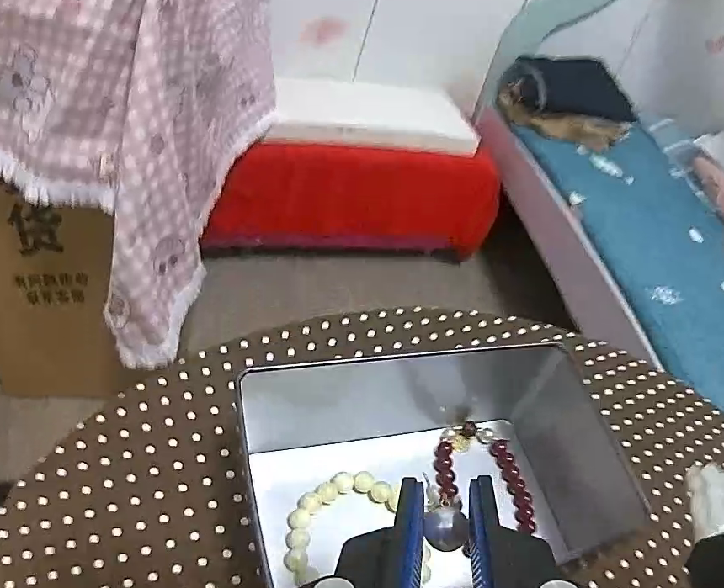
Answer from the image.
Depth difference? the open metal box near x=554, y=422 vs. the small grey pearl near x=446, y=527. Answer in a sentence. The open metal box near x=554, y=422 is more remote from the camera than the small grey pearl near x=446, y=527 by 0.108 m.
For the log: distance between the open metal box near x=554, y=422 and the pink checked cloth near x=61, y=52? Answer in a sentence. A straight line from the open metal box near x=554, y=422 to the pink checked cloth near x=61, y=52 would be 0.640 m long.
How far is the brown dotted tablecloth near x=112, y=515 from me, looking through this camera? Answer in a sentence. The camera depth at the brown dotted tablecloth near x=112, y=515 is 0.200 m.
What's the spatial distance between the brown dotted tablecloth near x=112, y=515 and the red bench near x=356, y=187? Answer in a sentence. A straight line from the brown dotted tablecloth near x=112, y=515 to the red bench near x=356, y=187 would be 1.094 m long.
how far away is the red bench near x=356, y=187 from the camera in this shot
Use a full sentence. The camera's distance to the red bench near x=356, y=187 comes out to 1.232 m.
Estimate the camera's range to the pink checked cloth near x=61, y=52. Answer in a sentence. The pink checked cloth near x=61, y=52 lies at roughly 0.500 m from the camera.
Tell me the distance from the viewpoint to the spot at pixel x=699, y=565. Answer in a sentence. In camera coordinates, the spot at pixel x=699, y=565 has a depth of 0.099 m.
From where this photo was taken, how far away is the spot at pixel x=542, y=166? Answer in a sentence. The spot at pixel x=542, y=166 has a depth from the camera of 1.182 m.
